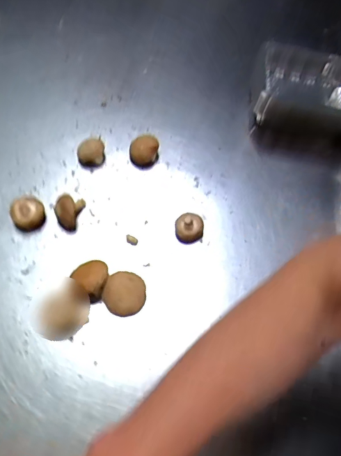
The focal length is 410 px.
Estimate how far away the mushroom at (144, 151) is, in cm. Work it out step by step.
Edge pixels: (144, 134), (144, 168)
Physical size: about 5.1 cm
Size in the image = 168 - 134 = 34 px
Distance = focal length * physical size / size in the image = 410 * 5.1 / 34 = 61.5 cm
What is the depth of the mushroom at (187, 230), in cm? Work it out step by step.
Edge pixels: (189, 212), (189, 244)
Physical size: about 4.3 cm
Size in the image = 244 - 212 = 32 px
Distance = focal length * physical size / size in the image = 410 * 4.3 / 32 = 55.1 cm
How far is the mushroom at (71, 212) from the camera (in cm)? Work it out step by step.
Edge pixels: (81, 198), (68, 231)
Physical size: about 4.8 cm
Size in the image = sqrt((81 - 68)^2 + (231 - 198)^2) = 35 px
Distance = focal length * physical size / size in the image = 410 * 4.8 / 35 = 56.2 cm
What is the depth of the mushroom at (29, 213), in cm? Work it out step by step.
Edge pixels: (27, 195), (27, 232)
Physical size: about 4.9 cm
Size in the image = 232 - 195 = 37 px
Distance = focal length * physical size / size in the image = 410 * 4.9 / 37 = 54.3 cm
